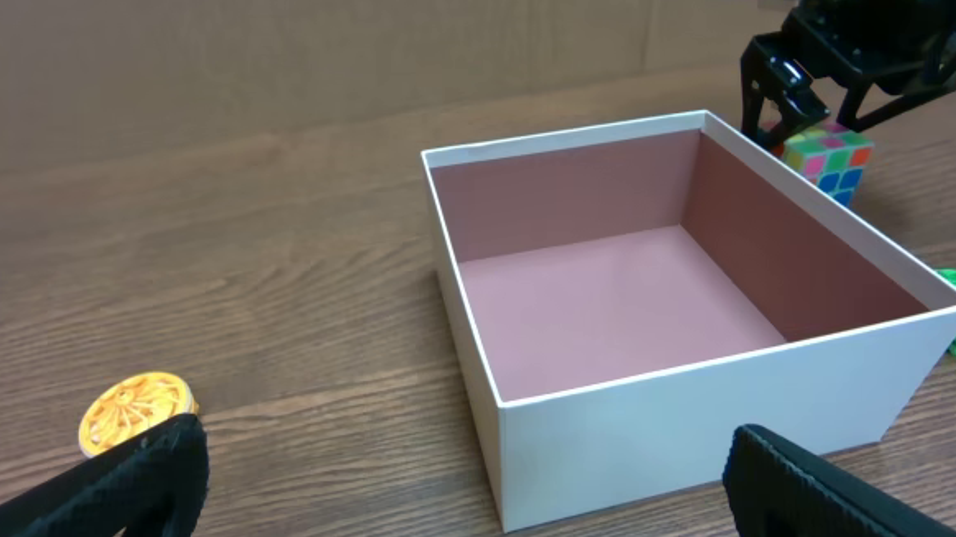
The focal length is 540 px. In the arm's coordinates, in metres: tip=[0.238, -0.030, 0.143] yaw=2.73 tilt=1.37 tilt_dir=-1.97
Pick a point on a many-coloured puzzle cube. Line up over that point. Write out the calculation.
Many-coloured puzzle cube: pixel (827, 153)
Spot straight below the gripper: below the image
Gap right in the image ≈ 0.242 m
Gap up in the image ≈ 0.277 m
Image right, in the arm's axes = (cos(yaw), sin(yaw)) = (cos(2.73), sin(2.73)) = (-0.916, 0.400)
Image up, in the arm's axes = (-sin(yaw), cos(yaw)) = (-0.400, -0.916)
Move = gap right * image right + gap up * image up = 0.242 * (-0.916, 0.400) + 0.277 * (-0.400, -0.916) = (-0.332, -0.157) m
New position = tip + move = (0.238, -0.030) + (-0.332, -0.157) = (-0.094, -0.187) m
Length of the move = sqrt((-0.332)^2 + (-0.157)^2) = 0.367 m
Lined up already (within 0.02 m)? 0.367 >= 0.02, so no
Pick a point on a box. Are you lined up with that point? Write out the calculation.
Box: pixel (682, 301)
Spot straight below the gripper: below the image
Gap right in the image ≈ 0.126 m
Gap up in the image ≈ 0.193 m
Image right, in the arm's axes = (cos(yaw), sin(yaw)) = (cos(2.73), sin(2.73)) = (-0.916, 0.400)
Image up, in the arm's axes = (-sin(yaw), cos(yaw)) = (-0.400, -0.916)
Move = gap right * image right + gap up * image up = 0.126 * (-0.916, 0.400) + 0.193 * (-0.400, -0.916) = (-0.193, -0.126) m
New position = tip + move = (0.238, -0.030) + (-0.193, -0.126) = (0.045, -0.156) m
Length of the move = sqrt((-0.193)^2 + (-0.126)^2) = 0.230 m
Lined up (within 0.02 m)? 0.230 >= 0.02, so no
